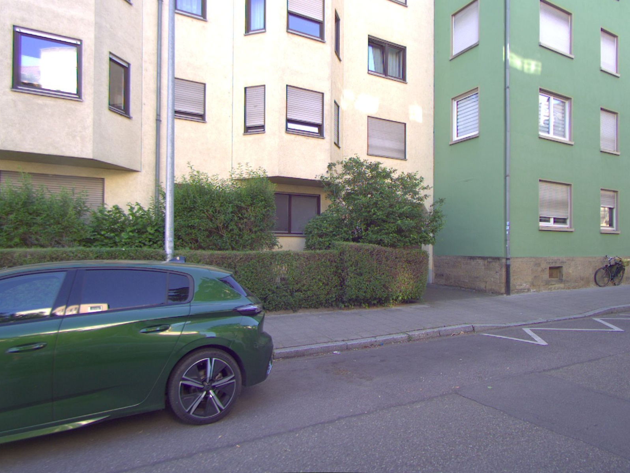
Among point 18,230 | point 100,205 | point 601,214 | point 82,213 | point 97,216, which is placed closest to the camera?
point 18,230

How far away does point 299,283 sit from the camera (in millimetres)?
8684

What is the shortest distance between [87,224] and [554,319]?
10.2 meters

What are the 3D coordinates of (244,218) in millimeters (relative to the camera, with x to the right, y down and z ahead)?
(-1657, -414, 9151)

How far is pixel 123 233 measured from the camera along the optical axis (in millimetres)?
7984

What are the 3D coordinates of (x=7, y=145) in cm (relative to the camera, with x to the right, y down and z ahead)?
(-620, -176, 800)

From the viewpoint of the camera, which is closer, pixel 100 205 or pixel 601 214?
pixel 100 205

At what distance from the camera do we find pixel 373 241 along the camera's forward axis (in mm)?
9723

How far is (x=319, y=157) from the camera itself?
11.3 meters

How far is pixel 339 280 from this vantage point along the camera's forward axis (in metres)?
9.17

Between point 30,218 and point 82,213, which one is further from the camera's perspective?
point 82,213

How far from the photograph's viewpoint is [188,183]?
28.8 ft

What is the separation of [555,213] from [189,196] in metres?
12.2

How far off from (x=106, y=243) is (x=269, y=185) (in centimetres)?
493

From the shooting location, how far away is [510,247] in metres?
12.1

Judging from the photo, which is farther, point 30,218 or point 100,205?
point 100,205

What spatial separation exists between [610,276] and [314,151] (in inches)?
495

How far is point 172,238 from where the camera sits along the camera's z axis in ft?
27.7

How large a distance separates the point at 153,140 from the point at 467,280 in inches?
410

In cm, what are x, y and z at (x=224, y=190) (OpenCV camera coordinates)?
(-211, -104, 913)

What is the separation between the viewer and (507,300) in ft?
34.9

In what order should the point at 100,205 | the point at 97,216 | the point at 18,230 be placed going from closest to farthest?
the point at 18,230 < the point at 97,216 < the point at 100,205

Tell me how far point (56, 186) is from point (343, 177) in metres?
6.52
